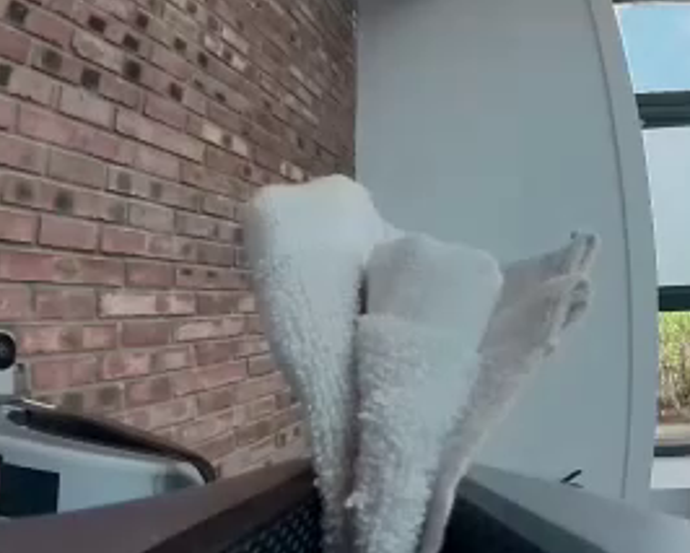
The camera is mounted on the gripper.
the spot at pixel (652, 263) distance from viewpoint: 1112 mm.
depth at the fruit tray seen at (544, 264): Can't see any fruit tray.
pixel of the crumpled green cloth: Not visible.
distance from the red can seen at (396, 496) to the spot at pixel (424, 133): Red can not found.
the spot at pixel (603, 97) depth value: 1207 mm.
